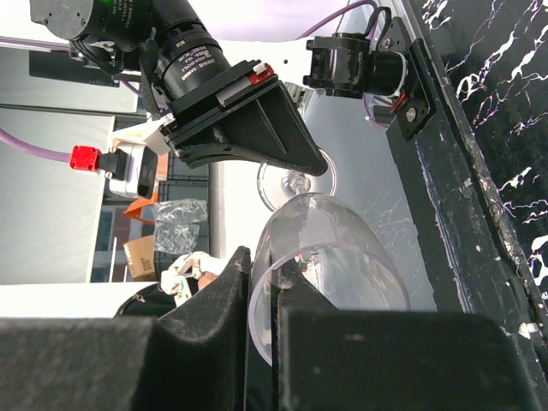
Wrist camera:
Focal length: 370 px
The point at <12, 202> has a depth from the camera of 2.595 metres.
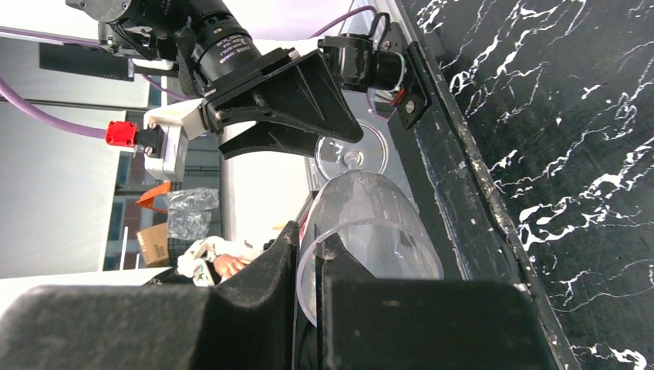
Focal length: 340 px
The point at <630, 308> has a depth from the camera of 0.266 metres.
